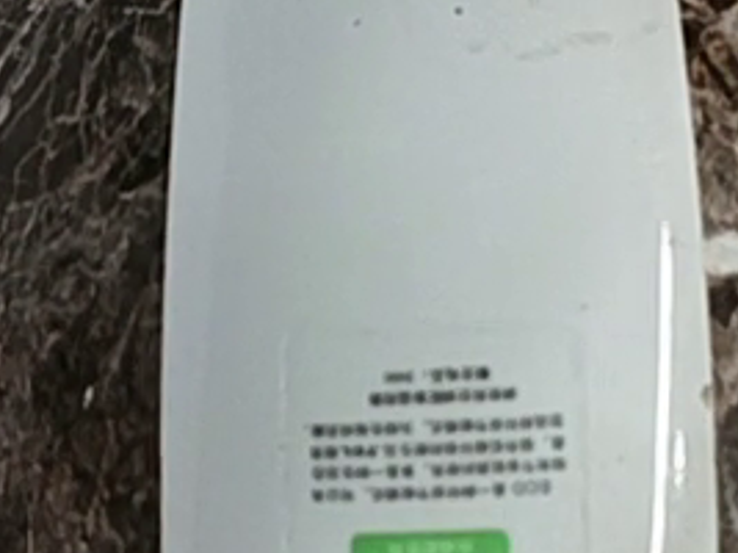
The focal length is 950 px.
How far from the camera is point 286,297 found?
9.2 cm

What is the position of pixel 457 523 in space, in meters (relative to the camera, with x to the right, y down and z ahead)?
(0.008, 0.023, 0.086)

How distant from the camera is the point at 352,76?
0.313 ft

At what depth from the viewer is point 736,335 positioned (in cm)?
10.2

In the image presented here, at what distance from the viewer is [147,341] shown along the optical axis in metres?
0.112

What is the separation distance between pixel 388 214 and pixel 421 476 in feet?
0.083

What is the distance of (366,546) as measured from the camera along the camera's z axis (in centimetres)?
8.7

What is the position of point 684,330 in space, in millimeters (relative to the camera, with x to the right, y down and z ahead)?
(30, 5, 87)

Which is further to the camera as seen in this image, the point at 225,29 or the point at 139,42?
the point at 139,42

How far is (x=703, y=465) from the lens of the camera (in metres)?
0.085

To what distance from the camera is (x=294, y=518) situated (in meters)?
0.088

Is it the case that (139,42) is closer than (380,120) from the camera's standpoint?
No

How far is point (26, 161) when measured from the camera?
4.68 inches

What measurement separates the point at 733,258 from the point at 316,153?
0.049 metres

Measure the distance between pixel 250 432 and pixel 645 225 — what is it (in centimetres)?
4.3

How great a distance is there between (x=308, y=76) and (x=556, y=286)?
0.033 metres

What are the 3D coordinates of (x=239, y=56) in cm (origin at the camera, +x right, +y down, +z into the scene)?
(-1.4, -2.3, 9.8)

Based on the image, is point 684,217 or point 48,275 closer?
point 684,217

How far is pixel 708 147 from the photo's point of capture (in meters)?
0.106

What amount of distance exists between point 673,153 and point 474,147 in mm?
20
